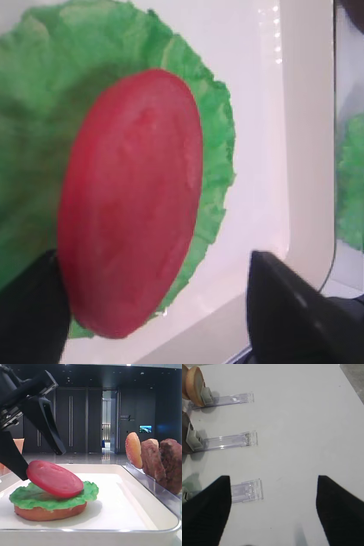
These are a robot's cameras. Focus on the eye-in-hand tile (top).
which one is more distant the red tomato slice at (131, 206) or the spot at (50, 175)
Use a full sentence.
Of the red tomato slice at (131, 206) and the spot at (50, 175), the one farther from the camera is the spot at (50, 175).
Who is nearer to the camera, the spot at (123, 314) or the spot at (299, 51)? Use a full sentence.
Of the spot at (123, 314) and the spot at (299, 51), the camera is closer to the spot at (123, 314).
What's the range from the camera to the spot at (283, 134)? Use a full sentence.
The distance between the camera and the spot at (283, 134) comes out to 237 millimeters.
Need the farther of the spot at (31, 296) and the spot at (204, 318) from the camera. Use a full sentence.
Of the spot at (31, 296) and the spot at (204, 318), the camera is farther from the spot at (204, 318).
distance camera the spot at (304, 362)
Use a full sentence.
The distance from the camera to the spot at (304, 362) is 84 millimeters.
Could you work out the distance between the spot at (31, 296) and the red tomato slice at (131, 206)? Reply in plain English.
Straight-line distance, the spot at (31, 296) to the red tomato slice at (131, 206): 36 millimeters.
In the actual world, the spot at (304, 362) is how far from the spot at (299, 51)? Use a full sentence.
As the crow flies, the spot at (304, 362) to the spot at (299, 51) is 170 millimeters.
